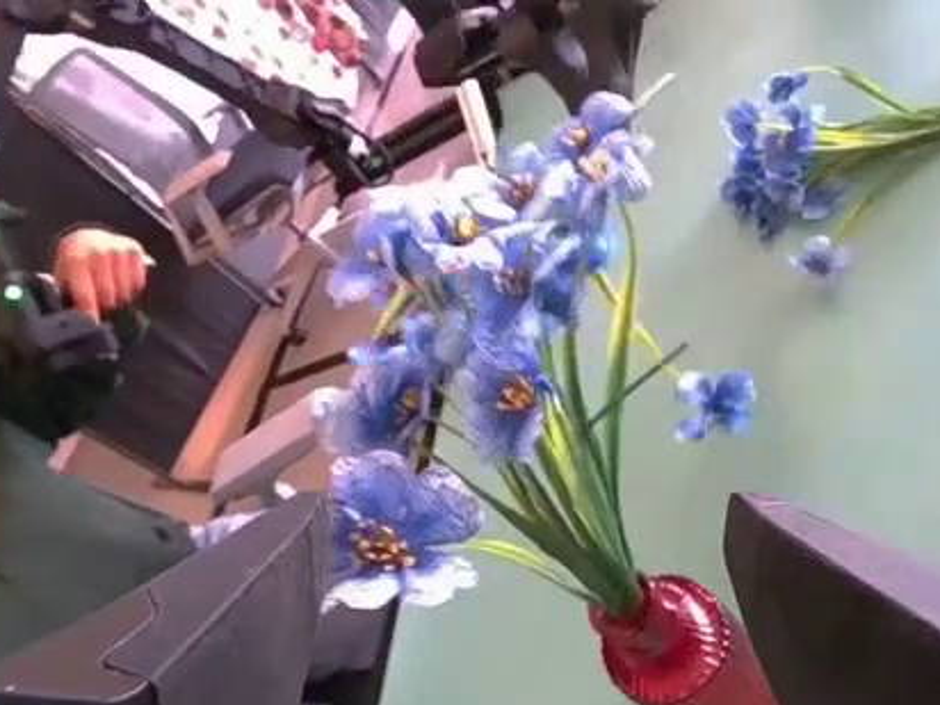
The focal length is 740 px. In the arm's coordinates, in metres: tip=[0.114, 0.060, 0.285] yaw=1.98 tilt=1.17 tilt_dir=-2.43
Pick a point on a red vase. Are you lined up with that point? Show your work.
Red vase: pixel (678, 658)
Spot straight below the gripper: below the image
Gap right in the image ≈ -0.058 m
Gap up in the image ≈ 0.061 m
Image right, in the arm's axes = (cos(yaw), sin(yaw)) = (cos(1.98), sin(1.98)) = (-0.398, 0.917)
Image up, in the arm's axes = (-sin(yaw), cos(yaw)) = (-0.917, -0.398)
Move = gap right · image right + gap up · image up = -0.058 · (-0.398, 0.917) + 0.061 · (-0.917, -0.398) = (-0.033, -0.077) m
Goal = tip + move = (0.114, 0.060) + (-0.033, -0.077) = (0.081, -0.017) m
Distance to move = √((-0.033)² + (-0.077)²) = 0.084 m
Lined up (within 0.02 m)? 0.084 ≥ 0.02, so no
